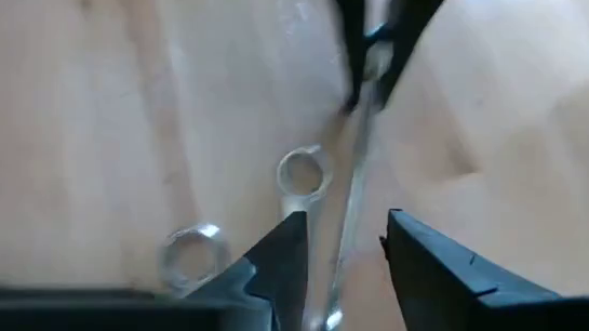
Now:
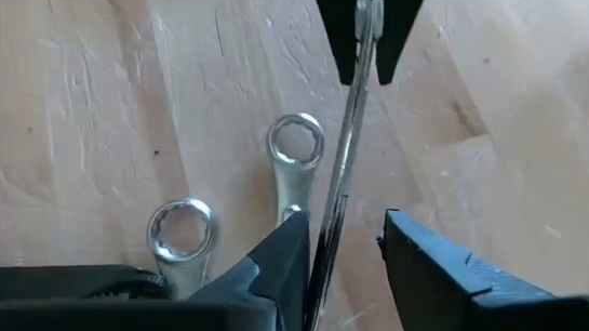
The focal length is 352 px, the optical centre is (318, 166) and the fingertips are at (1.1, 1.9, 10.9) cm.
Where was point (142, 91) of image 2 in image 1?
[157, 119]
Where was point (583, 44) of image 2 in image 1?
[564, 91]
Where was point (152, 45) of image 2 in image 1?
[170, 76]
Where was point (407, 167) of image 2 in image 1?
[404, 201]
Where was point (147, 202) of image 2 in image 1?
[158, 228]
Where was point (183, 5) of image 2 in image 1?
[199, 41]
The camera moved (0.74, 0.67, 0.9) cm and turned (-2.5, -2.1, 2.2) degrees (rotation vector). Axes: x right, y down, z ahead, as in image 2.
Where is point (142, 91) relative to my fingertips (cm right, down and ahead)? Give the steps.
Match in image 1: (157, 119)
Lens distortion: small
Corrected for the turn = (157, 119) rotated by (2.5, 2.1, -2.2) degrees = (169, 110)
Parallax in x = 169 - 142 = 27 px
Pixels from centre = 169 - 318 = -149 px
Depth = (focal length * move right - pixels from centre * move ahead) / parallax = (352 * 0.74 - (-149) * 0.9) / 27 = (260.48 - (-134.1)) / 27 = 394.58 / 27 = 14.6 cm
Right of the camera = (x - centre x) * depth / focal length = (142 - 318) * 14.6 / 352 = -7.3 cm
Down from the camera = (y - centre y) * depth / focal length = (91 - 166) * 14.6 / 352 = -3.1 cm
Offset = (right, down, depth) - fingertips = (-7.3, -3.1, 14.6) - (1.1, 1.9, 10.9) = (-8.4, -5.0, 3.7) cm
If I closed now, would that point be between the fingertips? no
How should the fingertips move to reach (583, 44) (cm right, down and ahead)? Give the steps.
Match in image 1: (564, 91)
Lens distortion: small
Corrected for the turn = (564, 91) rotated by (2.5, 2.1, -2.2) degrees = (583, 62)
Parallax in y = 62 - 44 = 18 px
Pixels from centre = 62 - 166 = -104 px
Depth = (focal length * move down - pixels from centre * move ahead) / parallax = (352 * 0.67 - (-104) * 0.9) / 18 = (235.84 - (-93.6)) / 18 = 329.44 / 18 = 18.3 cm
Right of the camera ~ 14.0 cm
Down from the camera ~ -6.4 cm
Offset = (right, down, depth) - fingertips = (14.0, -6.4, 18.3) - (1.1, 1.9, 10.9) = (12.9, -8.3, 7.4) cm
If I closed now, would that point be between the fingertips? no
